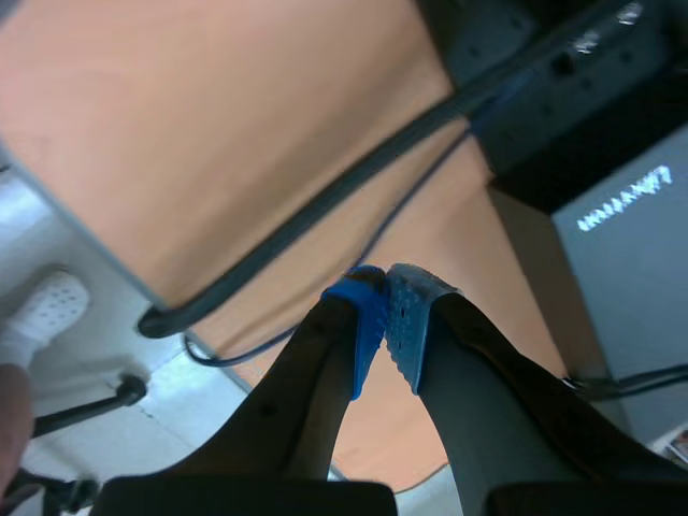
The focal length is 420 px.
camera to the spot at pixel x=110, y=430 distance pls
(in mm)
1108 mm
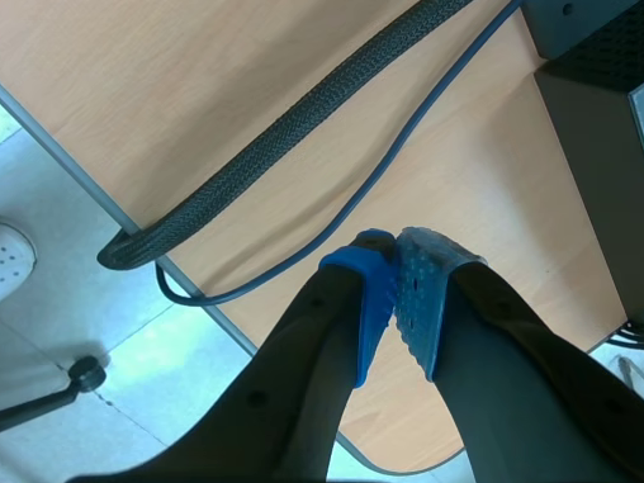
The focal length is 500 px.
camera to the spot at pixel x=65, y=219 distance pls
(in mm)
935 mm
